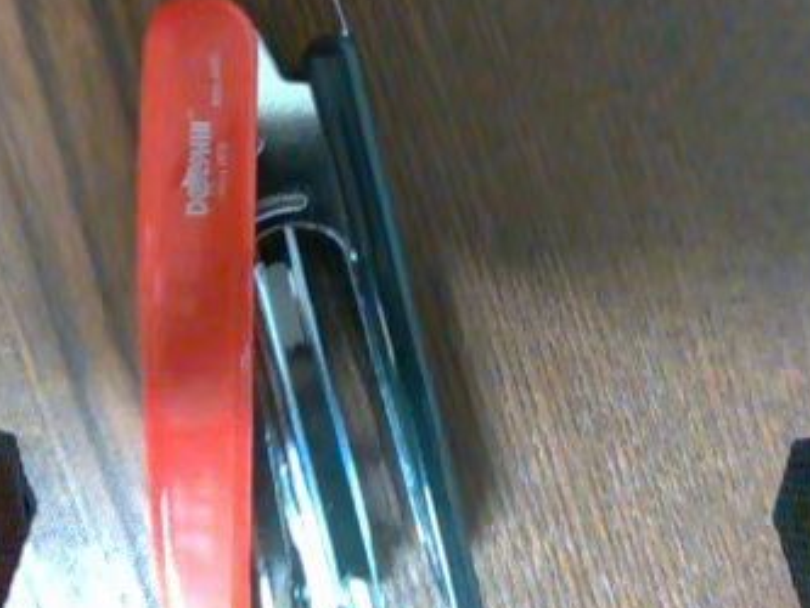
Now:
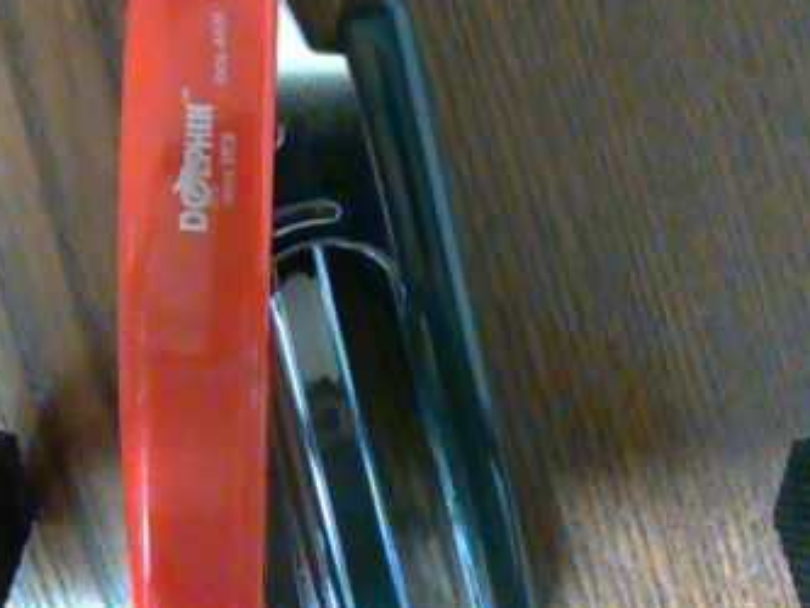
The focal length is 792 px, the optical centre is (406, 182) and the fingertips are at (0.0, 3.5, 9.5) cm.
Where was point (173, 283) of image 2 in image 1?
[182, 254]
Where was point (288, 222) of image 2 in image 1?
[266, 210]
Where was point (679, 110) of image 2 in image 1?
[572, 123]
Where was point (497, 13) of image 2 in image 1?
[427, 48]
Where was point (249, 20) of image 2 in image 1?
[236, 59]
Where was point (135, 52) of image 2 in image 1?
[150, 83]
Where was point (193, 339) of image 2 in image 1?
[196, 296]
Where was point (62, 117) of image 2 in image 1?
[85, 131]
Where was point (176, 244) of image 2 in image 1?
[183, 226]
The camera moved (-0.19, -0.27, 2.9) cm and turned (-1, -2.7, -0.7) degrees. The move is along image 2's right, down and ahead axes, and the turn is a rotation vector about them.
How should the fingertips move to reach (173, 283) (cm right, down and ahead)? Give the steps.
Match in image 1: (182, 254)
Lens distortion: small
Without the rotation = (182, 254) rotated by (1, 2.7, 0.7) degrees = (221, 237)
Parallax in x = 221 − 173 = 48 px
Pixels from centre = 221 − 406 = -185 px
Depth = (focal length × move right − pixels from centre × move ahead) / parallax = (792 × (-0.19) − (-185) × 2.9) / 48 = (-150.48 − (-536.5)) / 48 = 386.02 / 48 = 8.0 cm
Right of the camera = (x − centre x) × depth / focal length = (173 − 406) × 8.0 / 792 = -2.4 cm
Down from the camera = (y − centre y) × depth / focal length = (283 − 182) × 8.0 / 792 = 1.0 cm
From the fingertips = (right, down, depth) − fingertips = (-2.4, 1.0, 8.0) − (0.0, 3.5, 9.5) = (-2.4, -2.5, -1.5) cm
Between the fingers? no
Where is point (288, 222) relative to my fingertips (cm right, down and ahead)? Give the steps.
Match in image 1: (266, 210)
Lens distortion: small
Without the rotation = (266, 210) rotated by (1, 2.7, 0.7) degrees = (304, 195)
Parallax in y = 195 − 222 = -27 px
Pixels from centre = 195 − 182 = 13 px
Depth = (focal length × move down − pixels from centre × move ahead) / parallax = (792 × (-0.27) − 13 × 2.9) / (-27) = (-213.84 − 37.7) / (-27) = -251.54 / (-27) = 9.3 cm
Right of the camera = (x − centre x) × depth / focal length = (288 − 406) × 9.3 / 792 = -1.4 cm
Down from the camera = (y − centre y) × depth / focal length = (222 − 182) × 9.3 / 792 = 0.5 cm
From the fingertips = (right, down, depth) − fingertips = (-1.4, 0.5, 9.3) − (0.0, 3.5, 9.5) = (-1.4, -3.0, -0.2) cm
Between the fingers? no
